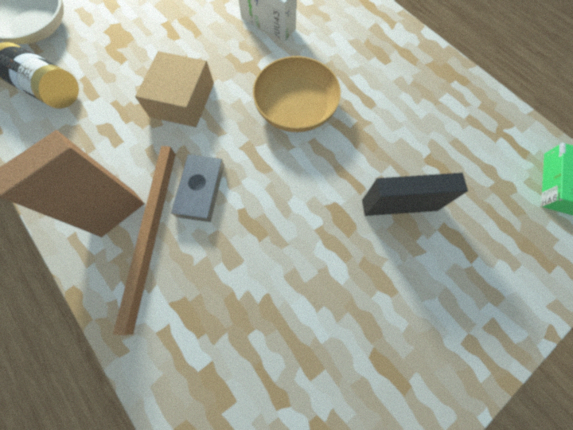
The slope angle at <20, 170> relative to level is 0°.
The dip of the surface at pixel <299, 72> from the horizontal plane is 47°.
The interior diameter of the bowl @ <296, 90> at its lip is 5 inches.
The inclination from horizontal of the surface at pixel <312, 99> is 0°.
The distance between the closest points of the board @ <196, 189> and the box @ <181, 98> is 2 inches.
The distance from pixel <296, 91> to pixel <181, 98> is 6 inches.
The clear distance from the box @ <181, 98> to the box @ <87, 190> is 5 inches.
